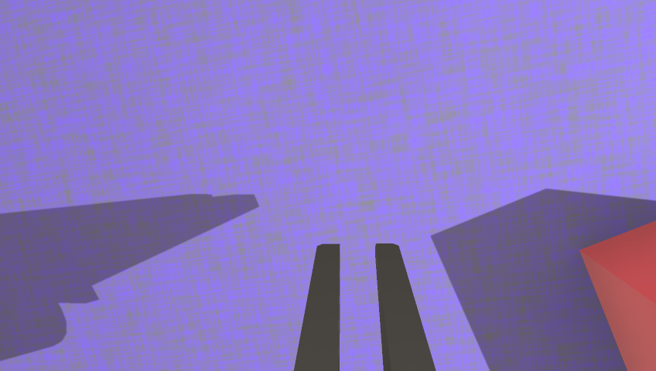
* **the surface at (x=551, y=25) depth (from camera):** 164mm.
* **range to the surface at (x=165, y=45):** 177mm.
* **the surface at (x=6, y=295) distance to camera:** 202mm.
